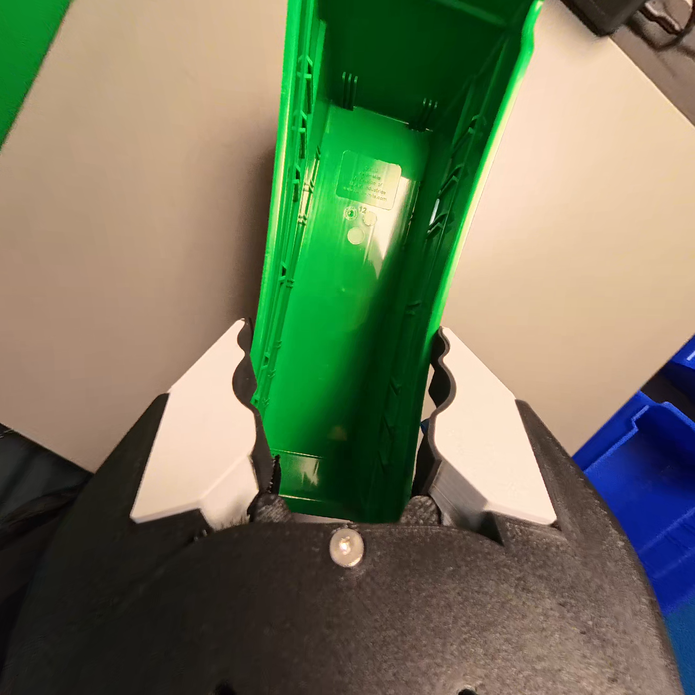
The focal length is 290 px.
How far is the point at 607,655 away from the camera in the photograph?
4.2cm

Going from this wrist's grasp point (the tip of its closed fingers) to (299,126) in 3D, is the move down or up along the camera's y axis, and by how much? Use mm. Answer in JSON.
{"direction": "up", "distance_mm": 91}

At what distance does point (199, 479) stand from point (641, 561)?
0.56 m

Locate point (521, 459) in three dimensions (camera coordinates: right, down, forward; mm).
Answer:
(42, 27, 71)

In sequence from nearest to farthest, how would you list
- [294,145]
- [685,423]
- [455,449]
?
[455,449] → [294,145] → [685,423]

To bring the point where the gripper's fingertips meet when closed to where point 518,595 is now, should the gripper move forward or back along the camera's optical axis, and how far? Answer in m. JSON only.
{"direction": "back", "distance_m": 0.107}

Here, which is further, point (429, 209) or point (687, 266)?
point (687, 266)

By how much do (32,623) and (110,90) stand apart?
32.8cm

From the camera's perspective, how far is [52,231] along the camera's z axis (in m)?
0.25

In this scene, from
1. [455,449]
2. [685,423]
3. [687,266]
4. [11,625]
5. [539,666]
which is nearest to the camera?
[539,666]

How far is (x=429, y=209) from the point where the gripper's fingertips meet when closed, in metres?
0.09

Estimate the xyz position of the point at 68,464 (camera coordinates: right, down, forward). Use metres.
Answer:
(-0.331, 0.140, 0.347)

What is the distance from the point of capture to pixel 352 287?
0.691ft

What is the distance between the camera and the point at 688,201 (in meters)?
0.24

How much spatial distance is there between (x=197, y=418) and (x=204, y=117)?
0.26m

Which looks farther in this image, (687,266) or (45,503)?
(45,503)

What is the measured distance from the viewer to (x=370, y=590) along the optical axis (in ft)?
0.15

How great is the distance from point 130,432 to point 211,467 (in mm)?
27

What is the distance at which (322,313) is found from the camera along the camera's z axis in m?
0.21

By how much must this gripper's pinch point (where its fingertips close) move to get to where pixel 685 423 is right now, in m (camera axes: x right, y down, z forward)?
(0.319, 0.086, 0.121)

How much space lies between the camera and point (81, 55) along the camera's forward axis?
21.9 centimetres

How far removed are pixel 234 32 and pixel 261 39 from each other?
0.02 metres

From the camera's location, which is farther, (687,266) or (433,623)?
(687,266)

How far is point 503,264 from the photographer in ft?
0.83

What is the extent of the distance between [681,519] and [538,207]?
42.9 centimetres

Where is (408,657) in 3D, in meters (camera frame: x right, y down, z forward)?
(0.008, 0.042, 0.040)

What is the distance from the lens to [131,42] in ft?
0.71
